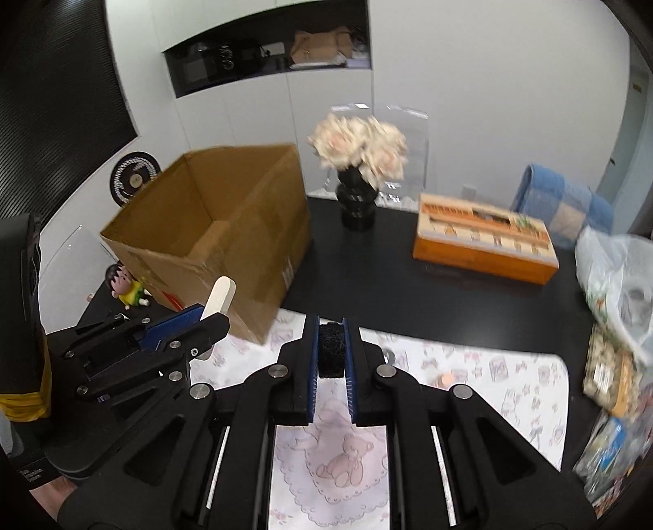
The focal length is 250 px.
(1) I'm checking: the spot at column 423, row 281 further than 88 cm from the camera?
Solution: No
(2) Determine whether the spot at column 316, row 265 is located at a distance greater than 30 cm from the camera.
Solution: Yes
(3) From this vantage point, how far off is the spot at column 423, row 374? In centimetres, please. Roughly is fine. Leave out the unit.
Solution: 34
